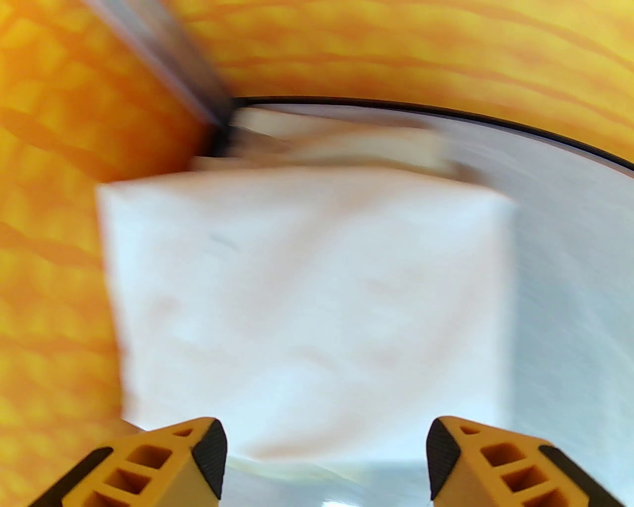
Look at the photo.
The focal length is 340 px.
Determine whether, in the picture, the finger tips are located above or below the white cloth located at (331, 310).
Below.

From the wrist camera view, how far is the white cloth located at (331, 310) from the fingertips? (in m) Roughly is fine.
Roughly 0.15 m.

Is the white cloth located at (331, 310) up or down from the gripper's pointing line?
Down.

